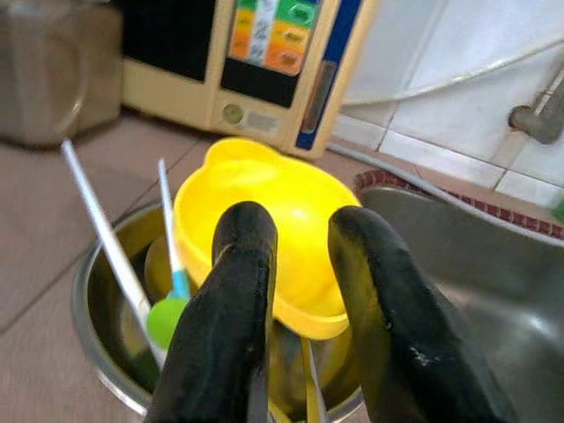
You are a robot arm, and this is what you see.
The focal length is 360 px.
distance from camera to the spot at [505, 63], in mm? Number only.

435

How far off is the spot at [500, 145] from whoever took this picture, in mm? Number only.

500

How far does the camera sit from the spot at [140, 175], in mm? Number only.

285

